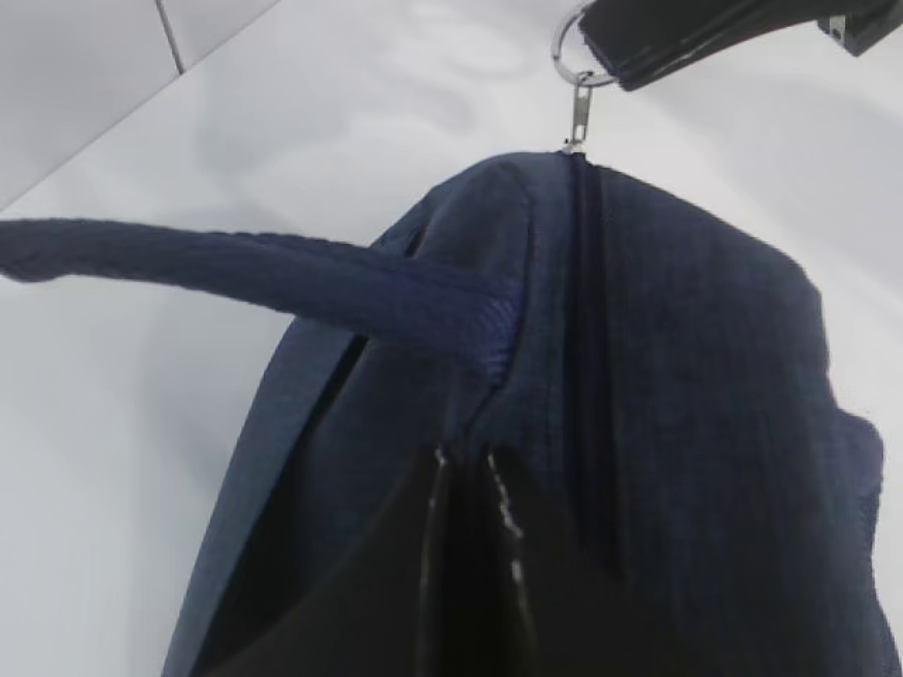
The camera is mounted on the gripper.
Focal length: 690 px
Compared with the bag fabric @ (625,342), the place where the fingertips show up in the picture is lower.
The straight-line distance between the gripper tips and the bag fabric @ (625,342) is 1.7 inches.
